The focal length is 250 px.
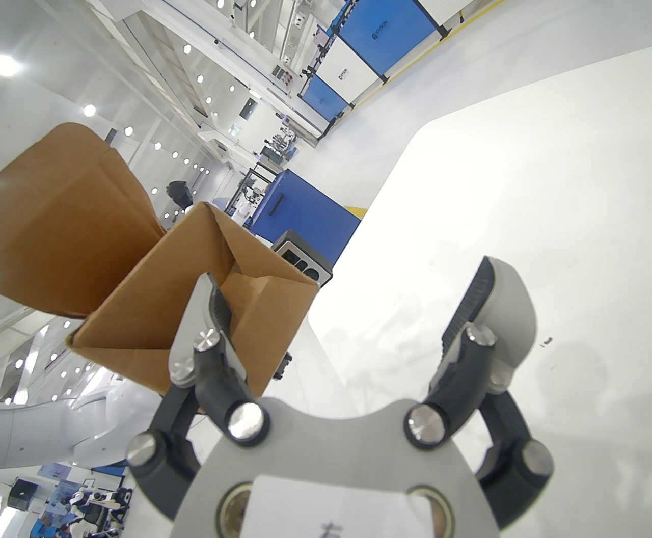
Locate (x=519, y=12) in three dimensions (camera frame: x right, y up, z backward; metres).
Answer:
(1.539, 2.062, -1.897)

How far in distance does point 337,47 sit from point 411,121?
99.05 inches

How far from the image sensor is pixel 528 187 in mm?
316

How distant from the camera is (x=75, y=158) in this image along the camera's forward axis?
101 mm

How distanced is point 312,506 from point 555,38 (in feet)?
7.75

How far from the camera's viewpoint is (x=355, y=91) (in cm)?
444.2

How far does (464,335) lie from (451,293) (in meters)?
0.28

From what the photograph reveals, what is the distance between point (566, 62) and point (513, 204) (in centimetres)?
166.9

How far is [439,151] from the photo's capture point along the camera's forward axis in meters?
0.52

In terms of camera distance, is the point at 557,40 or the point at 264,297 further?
the point at 557,40

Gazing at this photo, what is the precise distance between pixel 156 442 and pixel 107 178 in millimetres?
122

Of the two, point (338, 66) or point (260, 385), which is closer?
point (260, 385)

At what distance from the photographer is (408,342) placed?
341 millimetres

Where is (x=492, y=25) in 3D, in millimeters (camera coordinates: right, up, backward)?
(1448, 2140, -2134)

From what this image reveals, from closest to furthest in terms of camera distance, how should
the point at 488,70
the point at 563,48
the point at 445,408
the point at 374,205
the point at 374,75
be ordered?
the point at 445,408 → the point at 374,205 → the point at 563,48 → the point at 488,70 → the point at 374,75

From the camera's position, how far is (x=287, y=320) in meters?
0.14

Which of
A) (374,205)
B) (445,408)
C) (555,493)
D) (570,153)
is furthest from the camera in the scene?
(374,205)

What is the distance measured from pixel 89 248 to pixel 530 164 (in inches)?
18.15

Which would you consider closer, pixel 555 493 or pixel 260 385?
pixel 260 385

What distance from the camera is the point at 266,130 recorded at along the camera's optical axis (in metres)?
5.52

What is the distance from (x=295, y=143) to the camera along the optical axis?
5.61 metres

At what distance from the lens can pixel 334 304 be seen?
538 millimetres

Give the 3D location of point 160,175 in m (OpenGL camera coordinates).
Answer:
(-3.897, 1.858, -5.304)
